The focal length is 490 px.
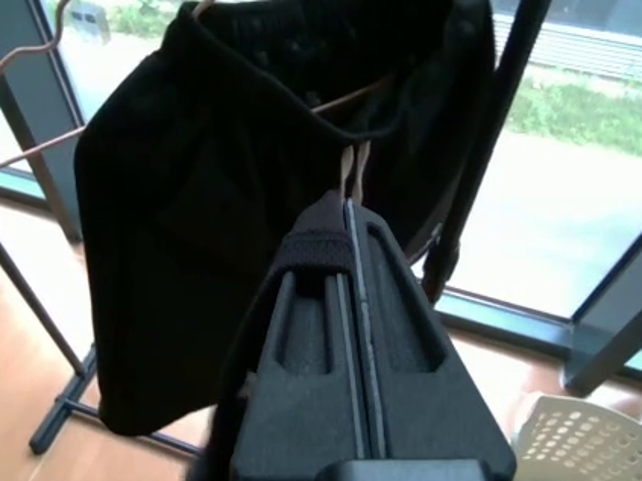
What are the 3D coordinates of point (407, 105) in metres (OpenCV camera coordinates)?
(0.068, -0.107, 0.393)

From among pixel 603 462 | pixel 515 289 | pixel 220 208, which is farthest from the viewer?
pixel 515 289

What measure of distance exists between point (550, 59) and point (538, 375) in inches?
29.46

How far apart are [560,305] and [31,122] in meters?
1.380

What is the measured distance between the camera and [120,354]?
484 mm

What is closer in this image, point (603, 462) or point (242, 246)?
point (242, 246)

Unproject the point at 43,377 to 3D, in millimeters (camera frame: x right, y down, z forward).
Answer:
(-672, 331, 1158)

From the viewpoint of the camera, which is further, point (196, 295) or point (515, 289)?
point (515, 289)

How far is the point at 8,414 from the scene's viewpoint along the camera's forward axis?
3.607 ft

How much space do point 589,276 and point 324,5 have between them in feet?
3.482

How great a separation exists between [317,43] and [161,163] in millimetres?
149

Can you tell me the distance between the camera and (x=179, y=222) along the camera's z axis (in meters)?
0.394

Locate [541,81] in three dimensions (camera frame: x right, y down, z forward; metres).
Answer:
(0.397, -0.288, 0.899)

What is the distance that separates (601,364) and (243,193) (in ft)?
3.292

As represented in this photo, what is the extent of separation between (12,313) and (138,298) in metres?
1.041

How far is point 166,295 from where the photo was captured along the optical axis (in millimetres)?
445

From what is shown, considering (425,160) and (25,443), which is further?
(25,443)

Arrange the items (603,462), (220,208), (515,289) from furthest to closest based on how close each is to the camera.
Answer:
(515,289), (603,462), (220,208)

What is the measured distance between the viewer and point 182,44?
0.325m

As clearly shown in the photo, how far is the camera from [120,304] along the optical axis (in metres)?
0.442

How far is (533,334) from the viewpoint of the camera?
4.031ft

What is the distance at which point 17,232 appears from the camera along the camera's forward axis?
55.10 inches

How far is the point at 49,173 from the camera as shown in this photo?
4.130 feet
